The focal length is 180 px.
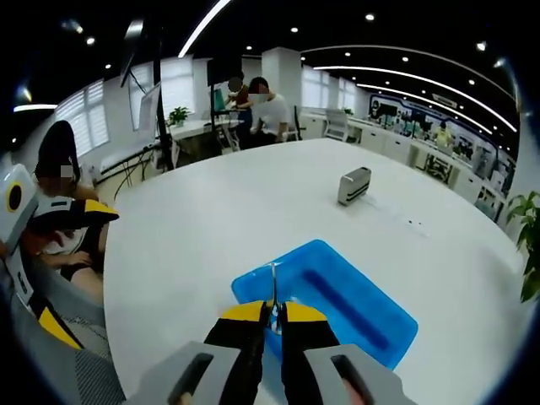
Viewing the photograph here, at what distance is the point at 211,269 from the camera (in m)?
0.239

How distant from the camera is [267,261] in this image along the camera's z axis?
25.5 centimetres

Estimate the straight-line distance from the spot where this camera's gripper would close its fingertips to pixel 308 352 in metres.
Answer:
0.077

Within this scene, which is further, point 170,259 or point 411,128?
point 411,128

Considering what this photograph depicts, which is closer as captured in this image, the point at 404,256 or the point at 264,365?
the point at 264,365

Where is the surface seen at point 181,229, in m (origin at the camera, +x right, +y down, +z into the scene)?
(-0.173, 0.029, 0.309)

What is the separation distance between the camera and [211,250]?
27.0cm

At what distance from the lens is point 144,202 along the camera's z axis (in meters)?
0.397

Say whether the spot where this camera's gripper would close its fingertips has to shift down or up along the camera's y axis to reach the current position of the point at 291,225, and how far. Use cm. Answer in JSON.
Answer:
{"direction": "up", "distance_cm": 4.2}

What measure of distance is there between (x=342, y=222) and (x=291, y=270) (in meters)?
0.174

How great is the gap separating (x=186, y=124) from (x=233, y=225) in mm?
2912

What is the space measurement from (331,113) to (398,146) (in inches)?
45.51

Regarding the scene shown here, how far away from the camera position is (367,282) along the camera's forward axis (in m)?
0.160

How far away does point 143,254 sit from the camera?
0.252 m

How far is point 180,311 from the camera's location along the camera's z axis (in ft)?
0.589

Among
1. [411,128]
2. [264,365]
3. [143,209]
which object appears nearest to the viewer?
[264,365]

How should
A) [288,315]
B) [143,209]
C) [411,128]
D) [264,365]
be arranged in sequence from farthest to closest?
1. [411,128]
2. [143,209]
3. [264,365]
4. [288,315]

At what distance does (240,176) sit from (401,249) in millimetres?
442

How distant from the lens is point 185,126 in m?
2.181

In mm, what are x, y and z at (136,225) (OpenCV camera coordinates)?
(-304, 24, 314)

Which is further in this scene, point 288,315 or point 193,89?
point 193,89

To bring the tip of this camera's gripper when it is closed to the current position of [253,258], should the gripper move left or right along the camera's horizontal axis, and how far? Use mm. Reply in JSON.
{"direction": "left", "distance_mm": 32}

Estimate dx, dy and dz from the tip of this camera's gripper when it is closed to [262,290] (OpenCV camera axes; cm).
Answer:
(-1.5, 2.5, 6.6)

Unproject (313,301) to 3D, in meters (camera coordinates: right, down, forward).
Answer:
(0.050, 0.106, 0.196)

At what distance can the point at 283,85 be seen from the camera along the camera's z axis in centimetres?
297.6

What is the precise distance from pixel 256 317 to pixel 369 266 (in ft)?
0.751

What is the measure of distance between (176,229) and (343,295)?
30.7 cm
